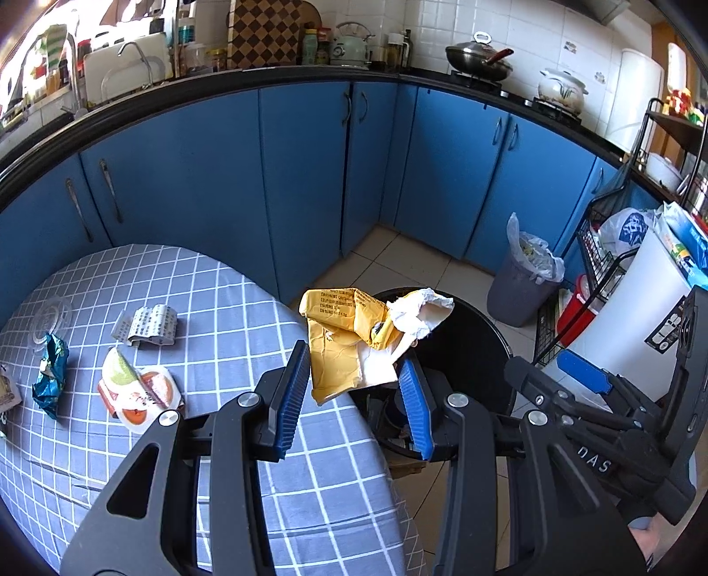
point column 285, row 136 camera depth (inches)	22.8
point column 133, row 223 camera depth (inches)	13.7
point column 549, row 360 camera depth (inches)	28.5
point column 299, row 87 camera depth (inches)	20.6
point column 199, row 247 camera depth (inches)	20.3
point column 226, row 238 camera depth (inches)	22.7
